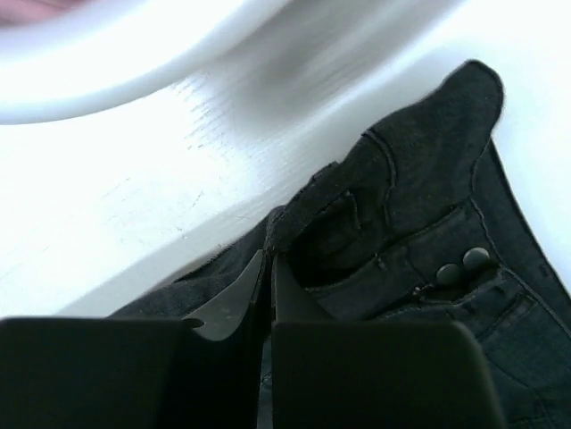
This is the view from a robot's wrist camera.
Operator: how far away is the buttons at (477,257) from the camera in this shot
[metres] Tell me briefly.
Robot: The camera sees the buttons at (477,257) at a depth of 0.221 metres.
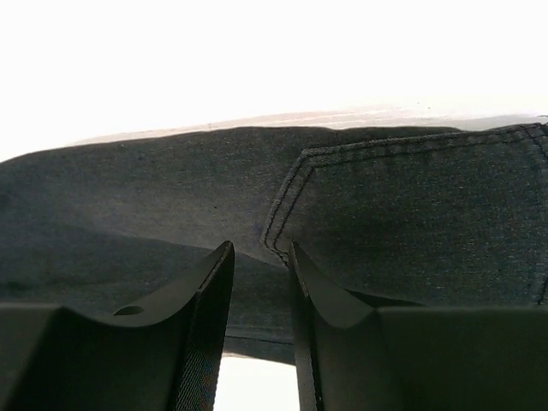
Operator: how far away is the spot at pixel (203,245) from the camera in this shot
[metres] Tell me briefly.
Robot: The camera sees the spot at pixel (203,245) at a depth of 0.210 metres.
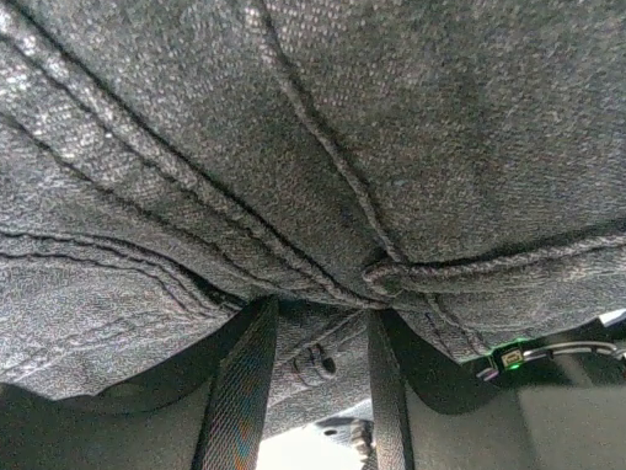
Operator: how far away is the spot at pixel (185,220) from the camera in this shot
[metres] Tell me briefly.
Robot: The camera sees the spot at pixel (185,220) at a depth of 0.100 metres.
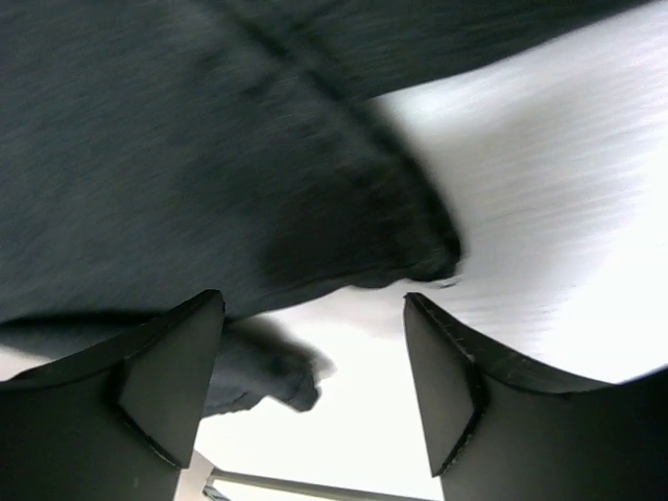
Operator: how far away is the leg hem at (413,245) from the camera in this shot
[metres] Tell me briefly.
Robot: The camera sees the leg hem at (413,245) at a depth of 0.145 metres.
